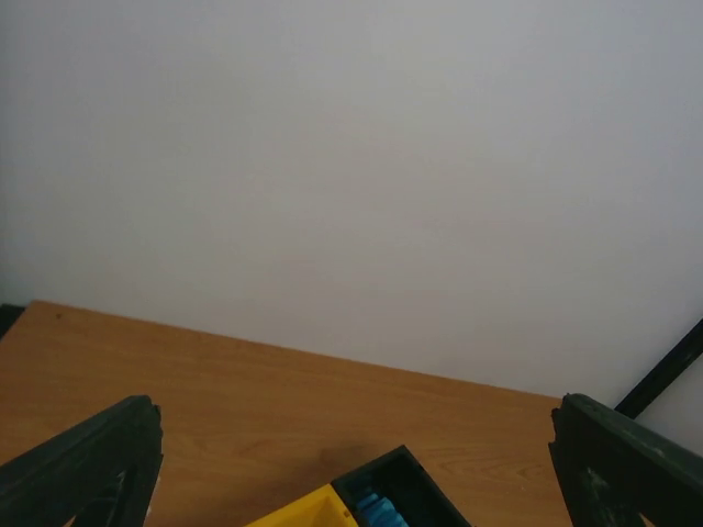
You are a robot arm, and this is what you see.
Input: depth of the surface at (179,23)
Output: Roughly 45.9 centimetres.
Input: Checking: how far is the surface at (633,214) from my camera right now?
Output: 67.6 centimetres, roughly.
Input: Of the two, the surface at (141,36) and the surface at (450,365), which is closest to the camera?
Output: The surface at (141,36) is in front.
Input: depth of the surface at (20,462)
Output: It's about 6.5 centimetres away.
Input: What depth does the camera see the surface at (631,145) at?
Output: Roughly 61.0 centimetres.
Input: Estimate the distance between the camera and the surface at (298,423).
Output: The camera is 59.8 centimetres from the surface at (298,423).
